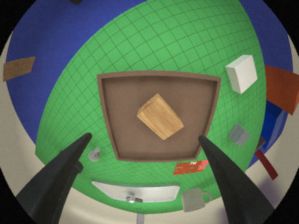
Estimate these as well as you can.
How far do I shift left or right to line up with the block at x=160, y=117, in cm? Roughly 1.7 centimetres right.
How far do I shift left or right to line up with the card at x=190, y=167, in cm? Roughly 10.1 centimetres right.
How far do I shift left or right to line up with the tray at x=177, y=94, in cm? Roughly 3.9 centimetres right.
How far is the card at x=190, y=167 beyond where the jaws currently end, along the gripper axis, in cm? 6.2 centimetres from the fingertips.
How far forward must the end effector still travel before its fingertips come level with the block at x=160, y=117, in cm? 4.0 centimetres more.
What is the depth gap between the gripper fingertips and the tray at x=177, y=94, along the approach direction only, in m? It's 0.059 metres.
